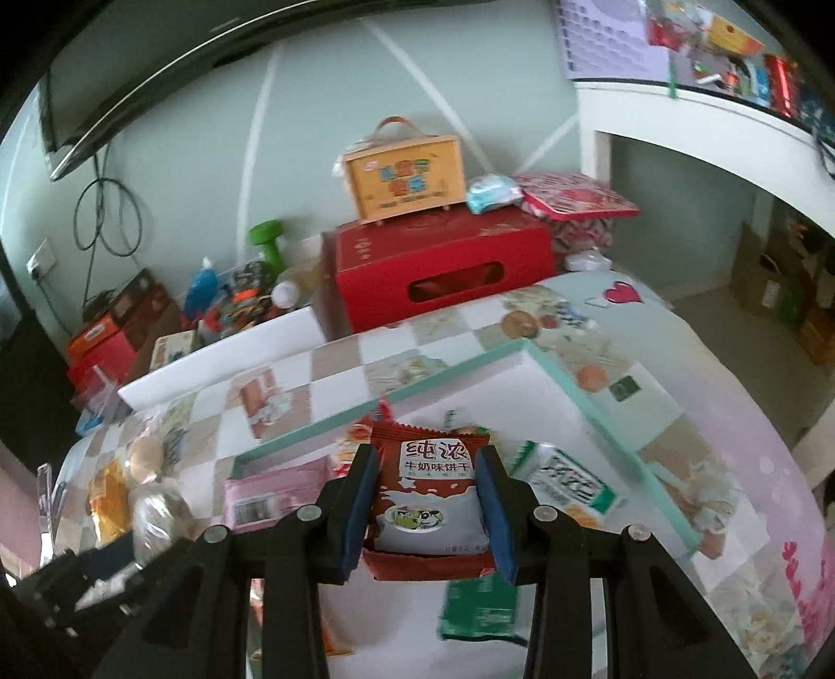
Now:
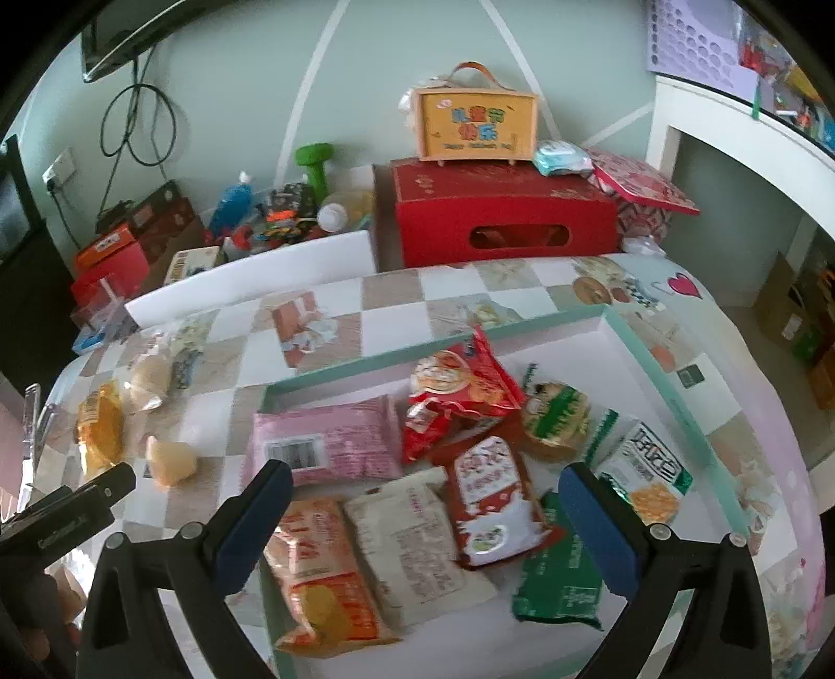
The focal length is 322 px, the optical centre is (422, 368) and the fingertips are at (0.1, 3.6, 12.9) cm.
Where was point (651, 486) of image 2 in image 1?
[565, 510]
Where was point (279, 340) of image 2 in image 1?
[247, 415]
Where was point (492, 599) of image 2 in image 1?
[420, 621]
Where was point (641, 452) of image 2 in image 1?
[554, 479]
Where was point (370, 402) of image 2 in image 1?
[312, 463]
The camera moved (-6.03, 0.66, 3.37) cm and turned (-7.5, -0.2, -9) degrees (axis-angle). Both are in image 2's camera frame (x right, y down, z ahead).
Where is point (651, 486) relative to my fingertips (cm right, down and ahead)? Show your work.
Same point in image 1: (565, 510)
Lens distortion: too large to triangulate
Estimated depth ≈ 14.5 cm
Right of the camera ≈ 13.5 cm
Down from the camera ≈ 6.9 cm
Offset = (right, down, depth) − fingertips = (13.5, 6.9, 14.5) − (0.1, 3.6, 12.9) = (13.4, 3.3, 1.6) cm
Between the fingers? no
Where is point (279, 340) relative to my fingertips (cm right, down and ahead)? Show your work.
Same point in image 1: (247, 415)
Lens distortion: too large to triangulate
Estimated depth ≈ 29.0 cm
Right of the camera ≈ -13.9 cm
Down from the camera ≈ -2.8 cm
Offset = (right, down, depth) − fingertips = (-13.9, -2.8, 29.0) − (0.1, 3.6, 12.9) = (-14.0, -6.4, 16.1) cm
Between the fingers? no
